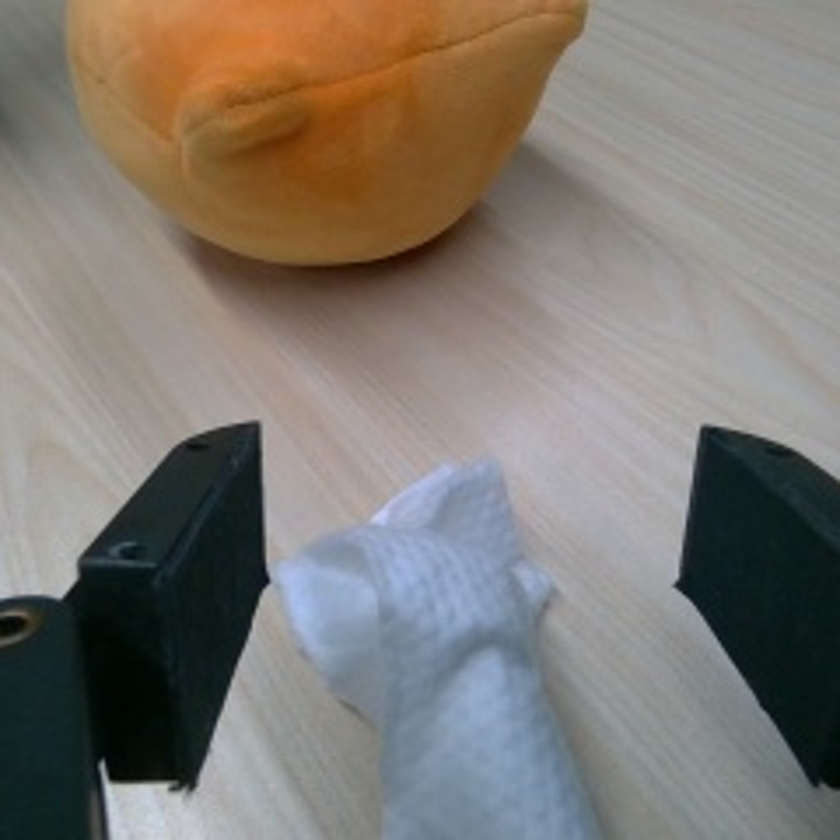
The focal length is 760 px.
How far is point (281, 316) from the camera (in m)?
0.23
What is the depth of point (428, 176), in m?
0.20
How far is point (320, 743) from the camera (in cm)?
14.9
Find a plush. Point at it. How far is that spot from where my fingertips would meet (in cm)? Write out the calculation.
Where the fingertips would meet: at (461, 464), depth ≈ 11.2 cm
Plush: at (313, 120), depth ≈ 17.5 cm
Ahead = object depth − fingertip depth = 17.5 − 11.2 = 6.3 cm
Right of the fingertips ≈ -2.9 cm
Down from the fingertips ≈ -7.6 cm
Total distance = √(ahead² + right² + down²) = √(6.3² + (-2.9)² + (-7.6)²) = 10.3 cm
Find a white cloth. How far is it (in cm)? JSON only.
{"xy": [414, 593], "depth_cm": 13.5}
